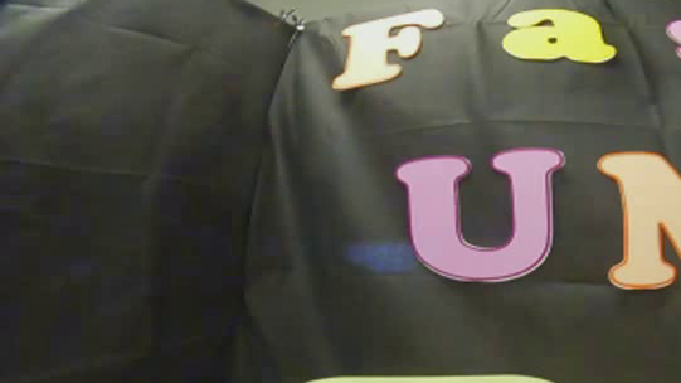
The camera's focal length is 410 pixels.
Distance from point x=504, y=333 to point x=482, y=355?
1. 2.7in
2. 1.3in
1. 2.7in
What is the depth value of point x=251, y=179?
1. 146.3in
2. 91.7in
3. 36.0in
4. 57.4in
3. 36.0in
Quick one: depth of point x=482, y=355?
1. 3.6in
2. 25.2in
3. 6.9in
4. 13.2in
2. 25.2in
From the camera, how far is point x=614, y=292?
1. 28.7in
2. 20.5in
2. 20.5in
